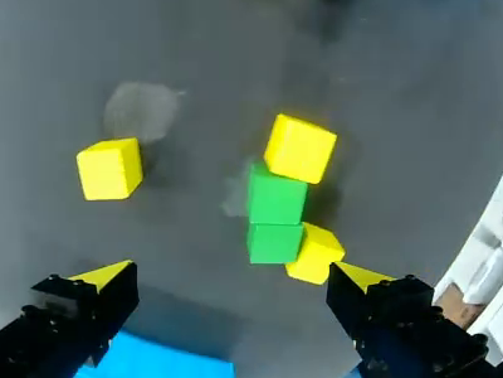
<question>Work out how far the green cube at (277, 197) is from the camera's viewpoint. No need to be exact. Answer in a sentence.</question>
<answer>Looking through the camera, the green cube at (277, 197) is about 0.15 metres away.</answer>
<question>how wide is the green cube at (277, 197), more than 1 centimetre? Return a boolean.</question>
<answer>true</answer>
